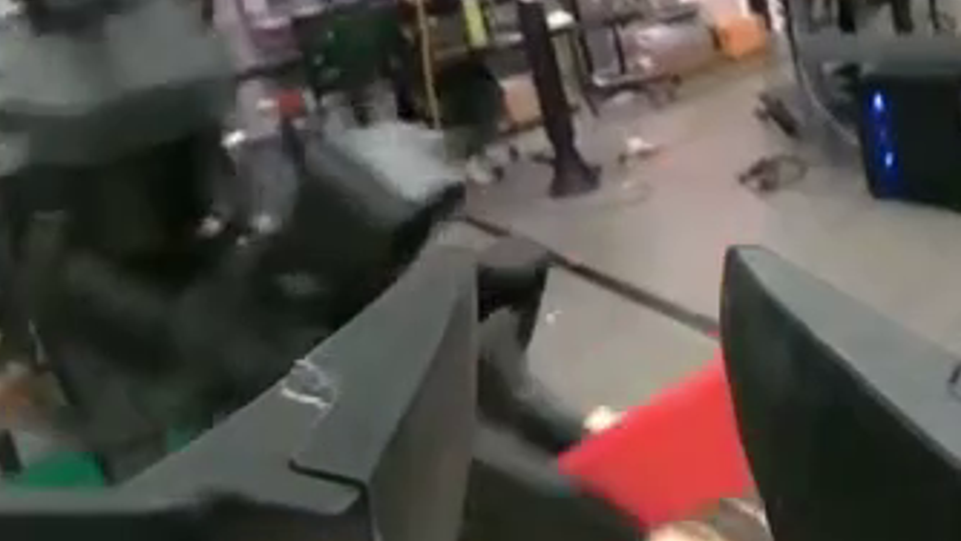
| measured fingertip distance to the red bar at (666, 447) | 16.6 cm |
